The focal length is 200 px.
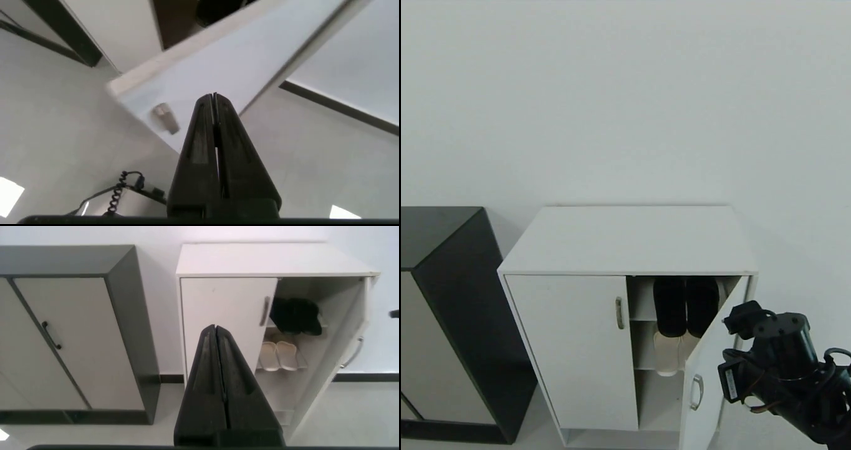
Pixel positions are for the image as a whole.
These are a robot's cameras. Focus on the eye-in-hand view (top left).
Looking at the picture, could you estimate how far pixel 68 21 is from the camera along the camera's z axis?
757mm
